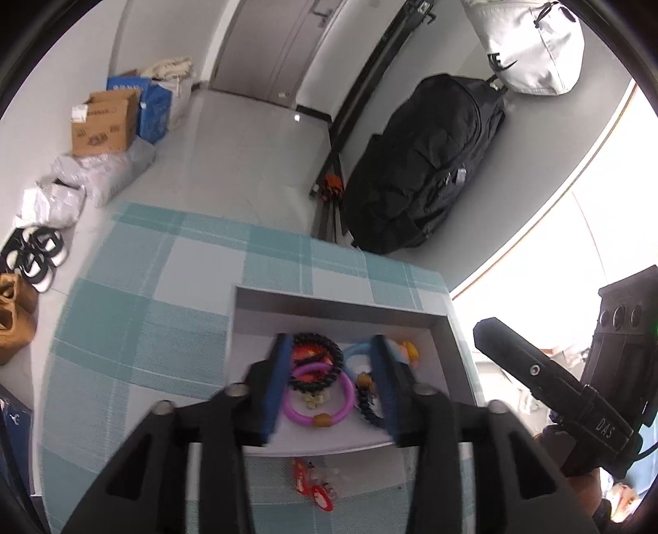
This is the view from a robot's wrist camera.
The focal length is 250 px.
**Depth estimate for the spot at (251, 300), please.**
0.154 meters

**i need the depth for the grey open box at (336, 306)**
0.173 meters

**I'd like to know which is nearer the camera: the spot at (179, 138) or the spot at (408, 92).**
The spot at (408, 92)

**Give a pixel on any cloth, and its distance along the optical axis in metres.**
(136, 340), 0.142 meters

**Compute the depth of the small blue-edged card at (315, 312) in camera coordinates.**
I can't spot any small blue-edged card.

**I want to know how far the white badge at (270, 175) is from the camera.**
No white badge in view, so I can't say.

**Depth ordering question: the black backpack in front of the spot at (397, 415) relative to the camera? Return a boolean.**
False

